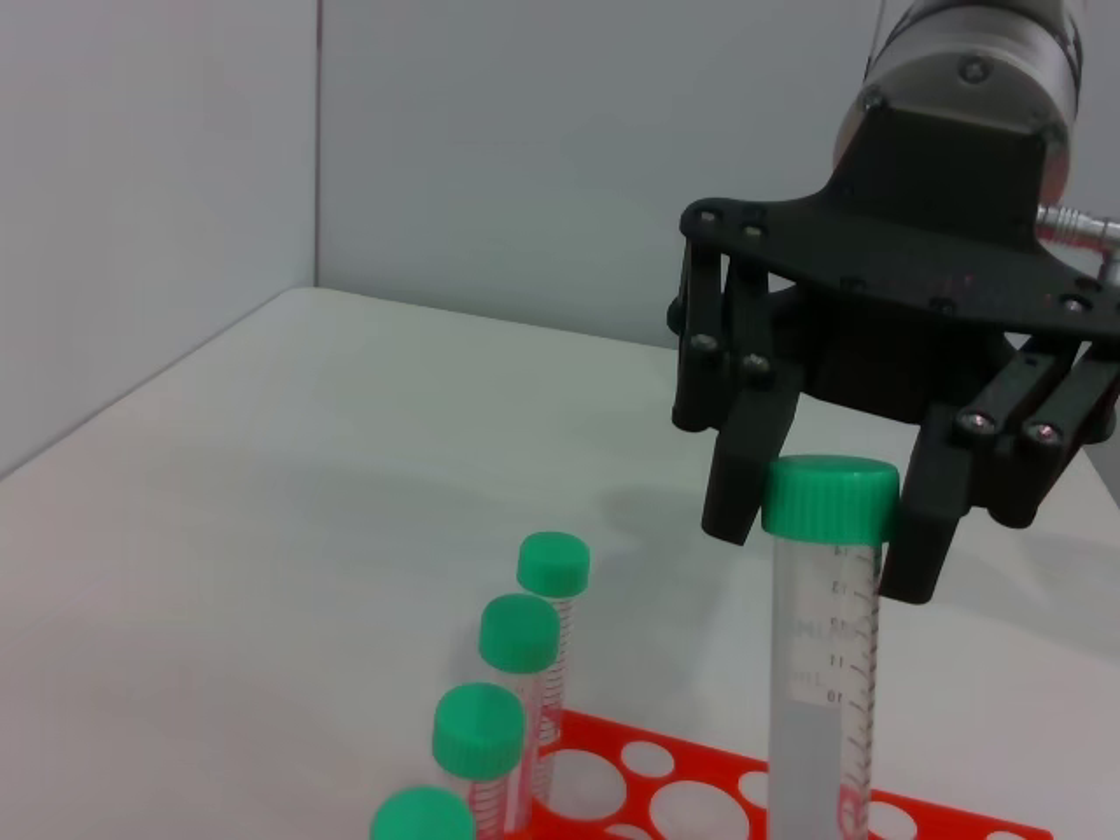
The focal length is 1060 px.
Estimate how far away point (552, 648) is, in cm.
26.8
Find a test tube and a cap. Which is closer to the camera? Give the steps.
Test tube: at (480, 718), depth ≈ 23.5 cm
Cap: at (518, 637), depth ≈ 26.6 cm
Depths: 23.5 < 26.6
Closer: test tube
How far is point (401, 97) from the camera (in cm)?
76.7
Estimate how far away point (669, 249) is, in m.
0.781
